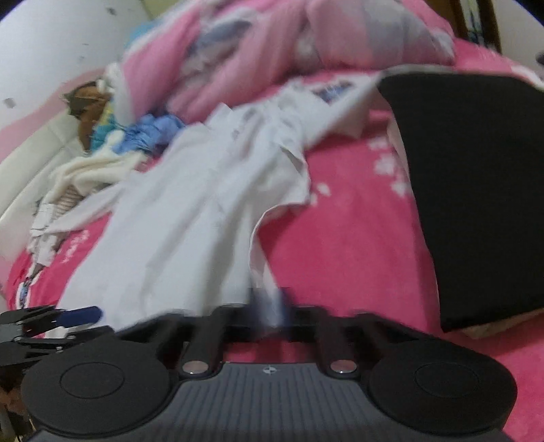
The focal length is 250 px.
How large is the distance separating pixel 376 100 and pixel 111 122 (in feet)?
2.81

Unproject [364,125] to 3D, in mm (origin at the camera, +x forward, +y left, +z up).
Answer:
(286, -120, 135)

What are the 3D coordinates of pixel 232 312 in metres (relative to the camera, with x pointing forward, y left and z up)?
(0.092, 0.015, -0.030)

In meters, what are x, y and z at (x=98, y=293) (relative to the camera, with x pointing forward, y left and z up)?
(0.247, 0.206, -0.073)

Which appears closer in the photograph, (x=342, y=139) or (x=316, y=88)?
(x=342, y=139)

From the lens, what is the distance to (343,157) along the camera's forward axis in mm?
255

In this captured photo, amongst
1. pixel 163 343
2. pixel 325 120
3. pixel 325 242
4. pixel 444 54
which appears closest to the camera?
pixel 163 343

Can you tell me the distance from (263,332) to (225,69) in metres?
0.65

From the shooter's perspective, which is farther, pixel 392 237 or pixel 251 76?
pixel 251 76

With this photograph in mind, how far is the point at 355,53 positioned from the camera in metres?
0.44

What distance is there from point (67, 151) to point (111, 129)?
1.739 ft

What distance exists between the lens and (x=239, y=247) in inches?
7.41

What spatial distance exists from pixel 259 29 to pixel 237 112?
24.6 cm

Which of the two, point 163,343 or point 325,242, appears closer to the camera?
point 163,343

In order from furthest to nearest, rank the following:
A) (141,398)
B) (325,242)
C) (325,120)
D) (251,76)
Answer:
1. (251,76)
2. (325,120)
3. (325,242)
4. (141,398)

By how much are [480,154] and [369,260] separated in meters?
0.10

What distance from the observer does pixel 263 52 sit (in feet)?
1.66

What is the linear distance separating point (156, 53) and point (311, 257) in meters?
0.68

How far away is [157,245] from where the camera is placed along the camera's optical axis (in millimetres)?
256

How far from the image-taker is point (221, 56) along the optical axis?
544 mm

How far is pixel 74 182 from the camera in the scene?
49.2 cm

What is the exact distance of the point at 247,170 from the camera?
23.3 centimetres

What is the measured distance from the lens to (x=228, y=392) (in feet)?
0.15
